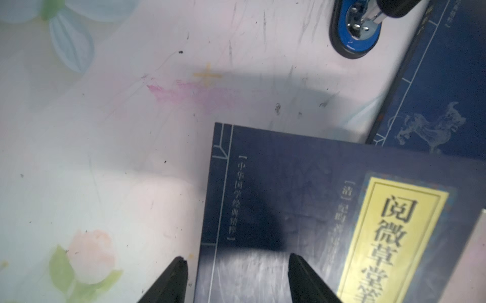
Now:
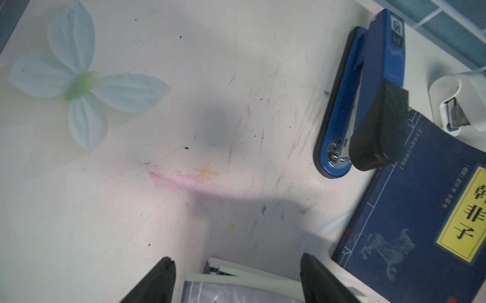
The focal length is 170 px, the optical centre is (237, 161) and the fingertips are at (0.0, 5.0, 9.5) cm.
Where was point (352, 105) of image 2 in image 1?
out of view
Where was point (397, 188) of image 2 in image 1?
[441, 53]
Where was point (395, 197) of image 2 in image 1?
[438, 65]
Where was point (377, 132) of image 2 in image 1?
out of view
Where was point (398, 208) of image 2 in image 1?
[443, 78]
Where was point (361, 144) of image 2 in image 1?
out of view
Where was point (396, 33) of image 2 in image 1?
out of view
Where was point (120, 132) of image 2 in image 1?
[108, 46]
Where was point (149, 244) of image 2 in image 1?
[165, 161]
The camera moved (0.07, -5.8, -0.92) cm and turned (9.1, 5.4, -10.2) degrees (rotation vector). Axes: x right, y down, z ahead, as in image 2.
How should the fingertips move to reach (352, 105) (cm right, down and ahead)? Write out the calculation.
Same point in image 1: out of view, so can't triangulate
Estimated depth ~ 17.2 cm
Right of the camera ~ 11.6 cm
Down from the camera ~ -5.4 cm
Offset = (right, down, depth) - fingertips = (11.6, -5.4, 17.2) - (0.0, 5.0, 9.5) = (11.6, -10.4, 7.7) cm
If I closed now, would that point be between the fingertips? no
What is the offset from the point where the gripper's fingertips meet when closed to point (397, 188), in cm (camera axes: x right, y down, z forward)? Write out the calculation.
Same point in image 1: (441, 53)
Lens distortion: small, but non-square pixels can throw off triangulation
Estimated depth ~ 18.5 cm
Right of the camera ~ 17.4 cm
Down from the camera ~ 2.7 cm
Offset = (right, down, depth) - fingertips = (17.4, 2.7, 18.5) - (0.0, 5.0, 9.5) = (17.4, -2.3, 9.0) cm
If I closed now, would that point be between the fingertips? no
